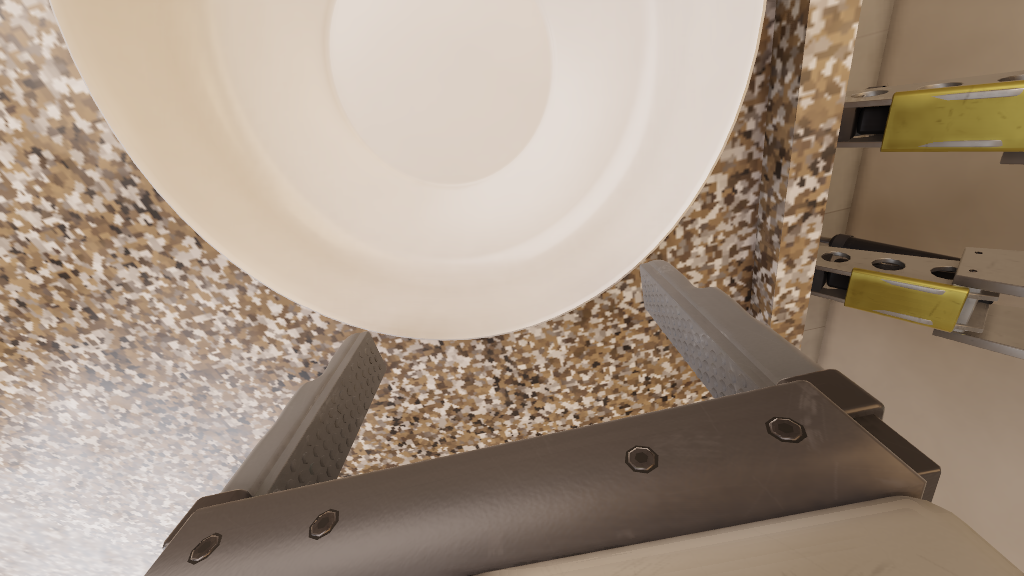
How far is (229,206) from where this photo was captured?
0.153 meters

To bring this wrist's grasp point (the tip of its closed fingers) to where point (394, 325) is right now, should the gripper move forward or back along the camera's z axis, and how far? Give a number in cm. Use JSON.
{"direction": "forward", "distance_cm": 2.1}

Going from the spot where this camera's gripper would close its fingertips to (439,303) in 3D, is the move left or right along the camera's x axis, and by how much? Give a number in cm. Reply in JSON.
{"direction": "left", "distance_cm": 3.3}

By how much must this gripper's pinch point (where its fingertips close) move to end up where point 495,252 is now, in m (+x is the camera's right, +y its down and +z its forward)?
(-0.006, -0.031, 0.038)

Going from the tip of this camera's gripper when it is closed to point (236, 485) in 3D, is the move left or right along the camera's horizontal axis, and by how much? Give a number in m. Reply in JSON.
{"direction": "left", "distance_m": 0.064}

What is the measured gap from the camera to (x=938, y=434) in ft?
3.296

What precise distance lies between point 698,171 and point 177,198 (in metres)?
0.198

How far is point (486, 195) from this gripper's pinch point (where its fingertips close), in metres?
0.067

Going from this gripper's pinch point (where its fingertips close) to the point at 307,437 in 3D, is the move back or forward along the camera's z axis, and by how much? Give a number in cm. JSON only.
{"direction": "back", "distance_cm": 5.0}

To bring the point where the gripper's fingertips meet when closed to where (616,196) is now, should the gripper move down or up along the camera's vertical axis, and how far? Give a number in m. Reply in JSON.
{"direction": "up", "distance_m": 0.055}

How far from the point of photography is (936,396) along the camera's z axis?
38.79 inches

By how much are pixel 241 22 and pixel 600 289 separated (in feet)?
0.580

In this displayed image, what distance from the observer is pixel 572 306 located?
169mm

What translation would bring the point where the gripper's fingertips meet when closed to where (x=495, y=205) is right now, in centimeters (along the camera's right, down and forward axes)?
(-0.6, -5.4, 3.2)

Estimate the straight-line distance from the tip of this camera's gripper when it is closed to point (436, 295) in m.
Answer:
0.049

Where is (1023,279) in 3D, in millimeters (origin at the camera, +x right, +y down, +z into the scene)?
(603, -10, 438)

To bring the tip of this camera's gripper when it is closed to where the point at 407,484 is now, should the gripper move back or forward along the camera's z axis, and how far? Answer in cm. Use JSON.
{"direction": "back", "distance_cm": 9.1}

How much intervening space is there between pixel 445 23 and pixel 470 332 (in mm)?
131

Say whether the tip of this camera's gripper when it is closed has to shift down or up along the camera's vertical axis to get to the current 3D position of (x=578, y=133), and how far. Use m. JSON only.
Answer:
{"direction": "up", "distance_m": 0.083}

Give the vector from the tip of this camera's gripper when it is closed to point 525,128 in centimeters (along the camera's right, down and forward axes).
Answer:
(0.9, -8.6, 2.0)
